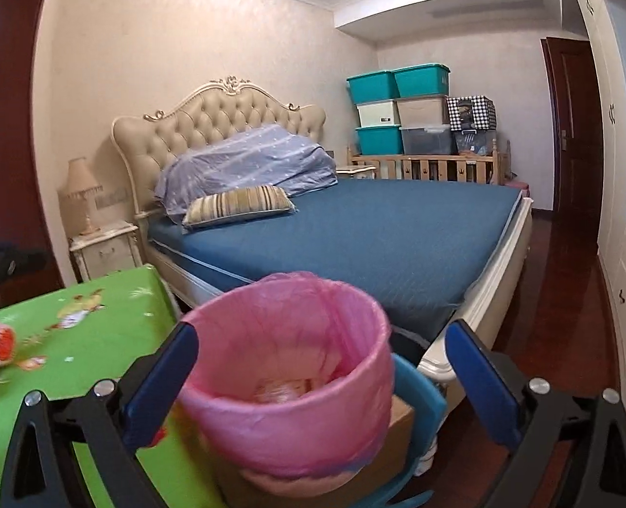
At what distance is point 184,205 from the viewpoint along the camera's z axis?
1645 millimetres

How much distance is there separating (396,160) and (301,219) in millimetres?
2203

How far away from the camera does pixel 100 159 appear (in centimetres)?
164.5

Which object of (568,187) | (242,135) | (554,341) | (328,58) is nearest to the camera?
(554,341)

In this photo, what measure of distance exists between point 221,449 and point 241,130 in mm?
2451

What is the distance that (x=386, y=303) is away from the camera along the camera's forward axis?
0.633 meters

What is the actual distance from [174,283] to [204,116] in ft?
4.327

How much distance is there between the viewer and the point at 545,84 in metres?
2.224

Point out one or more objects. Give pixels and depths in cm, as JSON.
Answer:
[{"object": "pink-lined trash bin", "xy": [294, 411], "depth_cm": 19.6}]

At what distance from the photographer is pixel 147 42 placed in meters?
1.654

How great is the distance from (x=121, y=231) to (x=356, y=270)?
152.2 centimetres

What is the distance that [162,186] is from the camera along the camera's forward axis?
165.3 centimetres

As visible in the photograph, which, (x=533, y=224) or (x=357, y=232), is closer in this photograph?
(x=357, y=232)

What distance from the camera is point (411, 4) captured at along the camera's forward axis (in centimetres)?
227.9

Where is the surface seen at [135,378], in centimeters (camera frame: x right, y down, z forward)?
(-5.3, 3.7, 7.3)

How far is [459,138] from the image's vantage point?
2588 mm

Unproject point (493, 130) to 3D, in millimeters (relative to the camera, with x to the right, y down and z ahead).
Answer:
(1774, -1205, 2393)

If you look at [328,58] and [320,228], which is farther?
[328,58]
